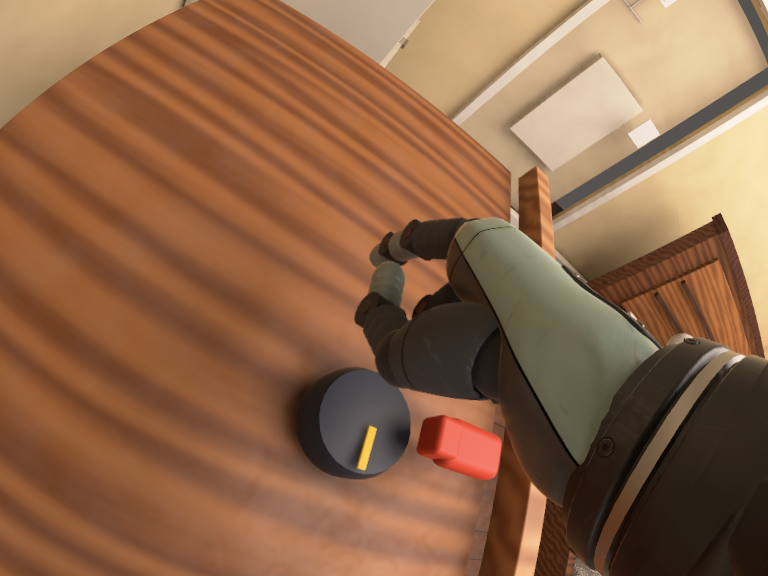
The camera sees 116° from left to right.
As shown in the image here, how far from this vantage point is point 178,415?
0.193 m

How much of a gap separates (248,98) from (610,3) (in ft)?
6.518

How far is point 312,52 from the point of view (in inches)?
15.56

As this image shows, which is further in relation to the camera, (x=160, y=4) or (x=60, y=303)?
(x=160, y=4)

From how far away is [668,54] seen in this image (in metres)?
1.331

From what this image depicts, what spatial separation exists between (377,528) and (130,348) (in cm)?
20.4

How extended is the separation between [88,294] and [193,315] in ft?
0.235

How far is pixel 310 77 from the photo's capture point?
374 mm

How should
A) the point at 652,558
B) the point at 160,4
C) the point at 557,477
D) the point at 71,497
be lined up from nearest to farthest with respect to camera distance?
the point at 652,558, the point at 557,477, the point at 71,497, the point at 160,4

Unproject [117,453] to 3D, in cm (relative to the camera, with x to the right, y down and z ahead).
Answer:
(-15.0, 9.3, 16.2)

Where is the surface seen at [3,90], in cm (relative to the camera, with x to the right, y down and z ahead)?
(-58.3, -30.2, 31.0)

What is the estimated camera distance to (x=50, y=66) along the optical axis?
387 mm

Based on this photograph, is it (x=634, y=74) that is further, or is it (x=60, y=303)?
(x=634, y=74)

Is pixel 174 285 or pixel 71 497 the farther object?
pixel 174 285

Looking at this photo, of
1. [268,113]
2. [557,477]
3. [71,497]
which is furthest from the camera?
[268,113]

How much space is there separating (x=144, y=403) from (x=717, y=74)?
2.571 meters

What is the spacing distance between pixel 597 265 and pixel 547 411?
289.4 cm

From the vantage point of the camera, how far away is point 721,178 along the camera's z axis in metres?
1.602

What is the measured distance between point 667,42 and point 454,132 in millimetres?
1899

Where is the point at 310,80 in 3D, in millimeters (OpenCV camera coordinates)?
(-81, -230, 371)

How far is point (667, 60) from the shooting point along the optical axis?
1.359m

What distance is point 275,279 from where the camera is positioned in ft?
0.868

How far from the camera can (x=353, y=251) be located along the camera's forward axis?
0.316m
